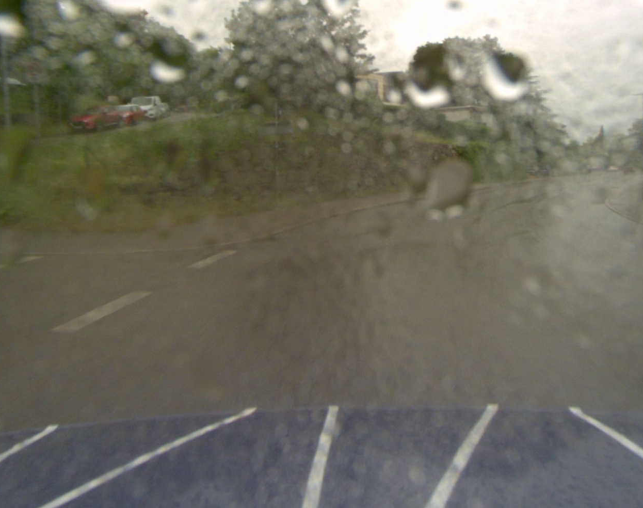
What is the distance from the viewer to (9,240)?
9146mm

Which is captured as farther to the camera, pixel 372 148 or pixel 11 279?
pixel 372 148

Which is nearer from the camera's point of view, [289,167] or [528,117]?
[289,167]

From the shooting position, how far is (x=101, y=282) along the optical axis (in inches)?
277

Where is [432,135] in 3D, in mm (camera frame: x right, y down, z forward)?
(9156, -9761, 37370)

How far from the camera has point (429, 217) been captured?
16.6m

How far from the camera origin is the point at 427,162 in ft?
100

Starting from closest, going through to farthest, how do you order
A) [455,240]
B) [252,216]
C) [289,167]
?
1. [455,240]
2. [252,216]
3. [289,167]

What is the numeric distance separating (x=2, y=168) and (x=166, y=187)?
4194mm

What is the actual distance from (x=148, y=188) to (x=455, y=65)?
220 feet

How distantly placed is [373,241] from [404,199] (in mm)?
13185

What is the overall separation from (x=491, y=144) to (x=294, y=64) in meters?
28.3

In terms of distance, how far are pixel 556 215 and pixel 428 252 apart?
35.6ft

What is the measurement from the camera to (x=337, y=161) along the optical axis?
2005cm

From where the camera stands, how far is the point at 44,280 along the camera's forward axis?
7118 millimetres

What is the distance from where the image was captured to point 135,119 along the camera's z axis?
105 ft

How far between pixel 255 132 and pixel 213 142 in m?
2.07

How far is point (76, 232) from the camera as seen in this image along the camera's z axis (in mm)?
9772

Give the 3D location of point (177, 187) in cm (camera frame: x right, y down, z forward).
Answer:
(-382, -181, 1248)

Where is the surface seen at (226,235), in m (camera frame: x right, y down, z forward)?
(-2.17, -0.48, 10.99)

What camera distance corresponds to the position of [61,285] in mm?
6810

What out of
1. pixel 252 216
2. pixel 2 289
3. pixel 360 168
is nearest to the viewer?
pixel 2 289

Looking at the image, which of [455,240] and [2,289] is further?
[455,240]
